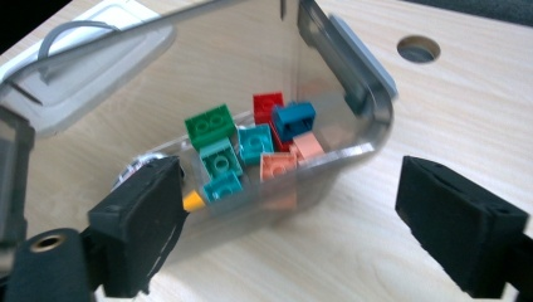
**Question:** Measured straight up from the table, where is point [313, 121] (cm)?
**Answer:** 4.3

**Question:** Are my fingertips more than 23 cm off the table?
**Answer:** no

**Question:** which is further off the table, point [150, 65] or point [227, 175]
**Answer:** point [150, 65]

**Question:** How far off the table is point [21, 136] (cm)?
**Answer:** 10.9

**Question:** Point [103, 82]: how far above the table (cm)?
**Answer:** 9.6

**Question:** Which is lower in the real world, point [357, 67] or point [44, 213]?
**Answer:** point [44, 213]

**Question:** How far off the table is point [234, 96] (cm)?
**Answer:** 2.3

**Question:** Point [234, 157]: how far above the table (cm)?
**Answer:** 2.4

